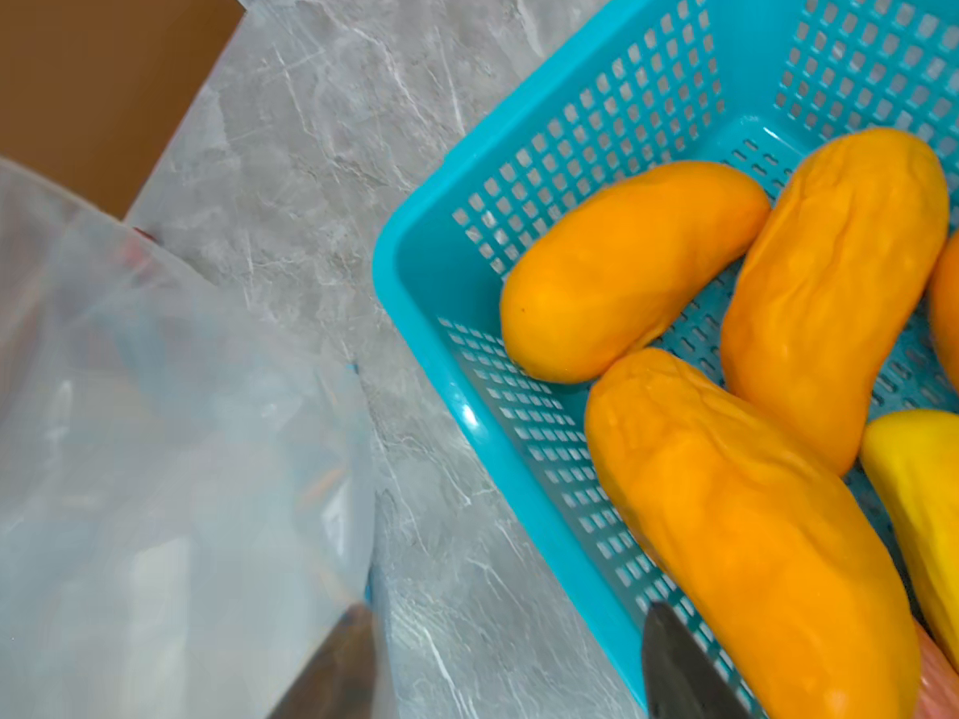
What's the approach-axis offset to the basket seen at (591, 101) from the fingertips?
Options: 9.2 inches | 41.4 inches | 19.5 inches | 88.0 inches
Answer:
9.2 inches
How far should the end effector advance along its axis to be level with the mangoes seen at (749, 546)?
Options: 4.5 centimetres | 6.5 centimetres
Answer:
6.5 centimetres
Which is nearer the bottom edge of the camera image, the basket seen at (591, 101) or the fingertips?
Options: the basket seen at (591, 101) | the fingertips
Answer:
the fingertips
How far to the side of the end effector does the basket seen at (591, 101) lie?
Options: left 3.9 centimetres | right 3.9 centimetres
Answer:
right 3.9 centimetres
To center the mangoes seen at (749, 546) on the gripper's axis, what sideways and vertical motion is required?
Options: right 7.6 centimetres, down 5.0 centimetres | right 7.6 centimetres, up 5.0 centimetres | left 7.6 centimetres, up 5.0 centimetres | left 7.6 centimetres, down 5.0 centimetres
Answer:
right 7.6 centimetres, down 5.0 centimetres
